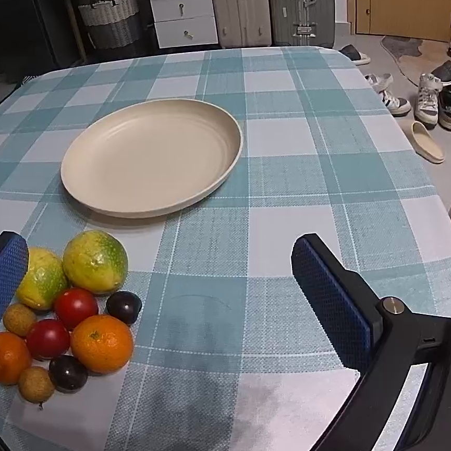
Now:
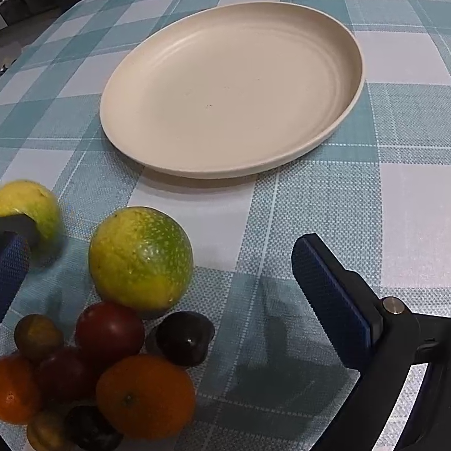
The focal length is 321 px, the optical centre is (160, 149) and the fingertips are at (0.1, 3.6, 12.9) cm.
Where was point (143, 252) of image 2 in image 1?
[101, 253]
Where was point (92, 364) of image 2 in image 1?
[65, 326]
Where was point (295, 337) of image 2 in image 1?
[193, 307]
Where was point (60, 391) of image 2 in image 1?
[43, 349]
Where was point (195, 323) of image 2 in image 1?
[130, 297]
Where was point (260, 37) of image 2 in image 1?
[176, 125]
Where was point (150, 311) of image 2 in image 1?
[103, 291]
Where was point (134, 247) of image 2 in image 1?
[96, 250]
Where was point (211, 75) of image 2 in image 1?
[140, 152]
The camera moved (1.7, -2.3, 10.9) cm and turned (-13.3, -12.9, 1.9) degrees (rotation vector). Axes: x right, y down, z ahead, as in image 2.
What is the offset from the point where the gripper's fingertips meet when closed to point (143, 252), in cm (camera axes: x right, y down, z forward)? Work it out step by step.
Match in image 1: (101, 253)
Lens distortion: small
Corrected for the turn = (101, 253) rotated by (13.3, 12.9, -1.9) degrees = (177, 175)
Shift in y = 175 - 252 = -77 px
Pixels from centre = 175 - 149 = 26 px
Depth = (focal length * move down - pixels from centre * move ahead) / shift = (321 * (-2.3) - 26 * 10.9) / (-77) = (-738.3 - 283.4) / (-77) = -1021.7 / (-77) = 13.3 cm
Right of the camera ~ -0.7 cm
Down from the camera ~ 4.4 cm
Offset = (right, down, depth) - fingertips = (-0.7, 4.4, 13.3) - (0.1, 3.6, 12.9) = (-0.8, 0.8, 0.4) cm
Between the fingers? yes
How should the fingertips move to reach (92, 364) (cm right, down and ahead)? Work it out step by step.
Match in image 1: (65, 326)
Lens distortion: noticeable, but triangulation still works here
Corrected for the turn = (65, 326) rotated by (13.3, 12.9, -1.9) degrees = (149, 235)
Shift in y = 235 - 364 = -129 px
Pixels from centre = 235 - 149 = 86 px
Depth = (focal length * move down - pixels from centre * move ahead) / shift = (321 * (-2.3) - 86 * 10.9) / (-129) = (-738.3 - 937.4) / (-129) = -1675.7 / (-129) = 13.0 cm
Right of the camera ~ -3.3 cm
Down from the camera ~ 10.7 cm
Offset = (right, down, depth) - fingertips = (-3.3, 10.7, 13.0) - (0.1, 3.6, 12.9) = (-3.4, 7.1, 0.1) cm
Between the fingers? no
